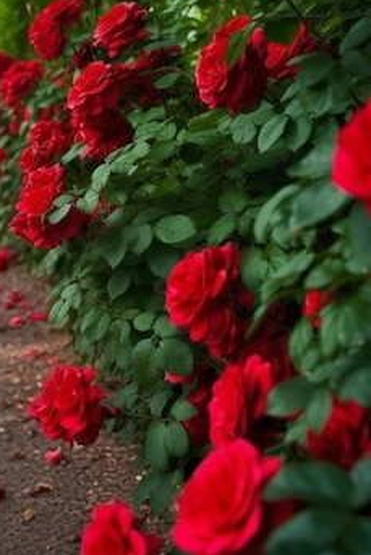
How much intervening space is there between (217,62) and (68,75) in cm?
194

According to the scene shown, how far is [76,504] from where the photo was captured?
300cm

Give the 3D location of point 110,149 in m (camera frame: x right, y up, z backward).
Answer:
(-0.19, 0.33, -2.09)

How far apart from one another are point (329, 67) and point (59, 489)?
7.22 ft

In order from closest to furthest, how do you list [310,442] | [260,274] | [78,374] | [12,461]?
[310,442] → [260,274] → [78,374] → [12,461]

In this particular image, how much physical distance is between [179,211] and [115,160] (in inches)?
7.7

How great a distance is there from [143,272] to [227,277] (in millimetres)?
602

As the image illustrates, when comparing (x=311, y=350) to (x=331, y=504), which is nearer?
(x=331, y=504)

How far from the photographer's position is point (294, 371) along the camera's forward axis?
153 cm

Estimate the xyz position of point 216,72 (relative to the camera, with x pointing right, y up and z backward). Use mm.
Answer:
(63, 414, -1613)

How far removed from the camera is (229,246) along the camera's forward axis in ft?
5.02

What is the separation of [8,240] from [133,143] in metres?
4.92

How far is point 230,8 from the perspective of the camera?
9.33 feet

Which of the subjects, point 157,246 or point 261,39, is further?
point 157,246

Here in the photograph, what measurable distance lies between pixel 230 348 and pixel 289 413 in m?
0.40

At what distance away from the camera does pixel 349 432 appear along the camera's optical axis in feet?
3.78

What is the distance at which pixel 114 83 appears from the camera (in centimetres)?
193

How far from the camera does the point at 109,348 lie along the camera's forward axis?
7.09ft

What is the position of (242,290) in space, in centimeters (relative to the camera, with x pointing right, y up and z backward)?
(12, -3, -171)

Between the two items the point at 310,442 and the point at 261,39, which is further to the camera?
the point at 261,39

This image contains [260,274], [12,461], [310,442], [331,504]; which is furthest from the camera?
[12,461]

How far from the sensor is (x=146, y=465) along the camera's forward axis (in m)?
2.26

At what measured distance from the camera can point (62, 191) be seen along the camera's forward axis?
209 centimetres
